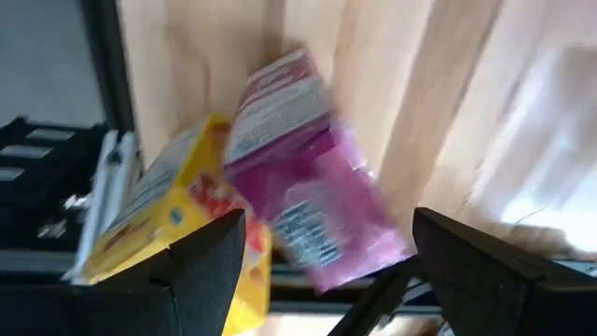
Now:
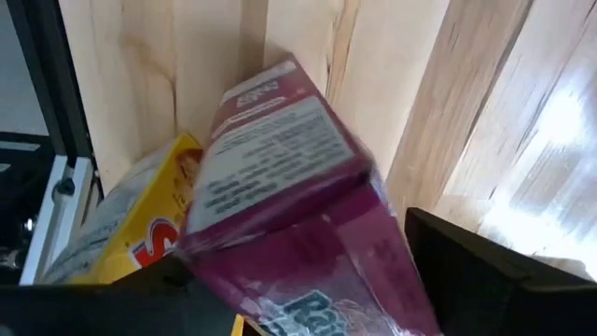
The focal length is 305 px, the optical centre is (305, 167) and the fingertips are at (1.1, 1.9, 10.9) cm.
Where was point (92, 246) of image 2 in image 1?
[158, 186]
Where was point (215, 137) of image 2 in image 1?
[242, 109]
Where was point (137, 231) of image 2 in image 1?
[191, 176]
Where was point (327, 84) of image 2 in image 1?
[333, 69]
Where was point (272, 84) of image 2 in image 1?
[285, 68]
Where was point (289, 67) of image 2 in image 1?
[299, 54]
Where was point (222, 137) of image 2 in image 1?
[247, 108]
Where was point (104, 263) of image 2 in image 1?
[171, 194]
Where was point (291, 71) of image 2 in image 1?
[300, 57]
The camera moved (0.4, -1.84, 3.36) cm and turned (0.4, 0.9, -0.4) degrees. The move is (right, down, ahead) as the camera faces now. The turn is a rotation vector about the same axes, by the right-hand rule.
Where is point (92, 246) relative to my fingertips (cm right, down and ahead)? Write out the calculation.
Match in image 1: (158, 186)
Lens distortion: small
With the camera's turn undone = (158, 186) rotated by (-0.4, -0.9, 0.4) degrees = (152, 187)
Disparity in x = 152 - 92 = 60 px
Pixels from centre = 152 - 305 = -153 px
Depth = (focal length * move right - pixels from centre * move ahead) / disparity = (305 * 0.4 - (-153) * 3.36) / 60 = (122 - (-514.08)) / 60 = 636.08 / 60 = 10.6 cm
Right of the camera = (x - centre x) * depth / focal length = (92 - 305) * 10.6 / 305 = -7.4 cm
Down from the camera = (y - centre y) * depth / focal length = (246 - 167) * 10.6 / 305 = 2.7 cm
From the fingertips = (right, down, depth) - fingertips = (-7.4, 2.7, 10.6) - (1.1, 1.9, 10.9) = (-8.5, 0.8, -0.3) cm
Between the fingers? no
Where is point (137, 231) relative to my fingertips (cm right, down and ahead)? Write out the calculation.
Match in image 1: (191, 176)
Lens distortion: small
With the camera's turn undone = (191, 176) rotated by (-0.4, -0.9, 0.4) degrees = (185, 177)
Disparity in y = 177 - 231 = -54 px
Pixels from centre = 177 - 167 = 10 px
Depth = (focal length * move down - pixels from centre * move ahead) / disparity = (305 * (-1.84) - 10 * 3.36) / (-54) = (-561.2 - 33.6) / (-54) = -594.8 / (-54) = 11.0 cm
Right of the camera = (x - centre x) * depth / focal length = (137 - 305) * 11.0 / 305 = -6.1 cm
Down from the camera = (y - centre y) * depth / focal length = (231 - 167) * 11.0 / 305 = 2.3 cm
From the fingertips = (right, down, depth) - fingertips = (-6.1, 2.3, 11.0) - (1.1, 1.9, 10.9) = (-7.2, 0.4, 0.1) cm
Between the fingers? no
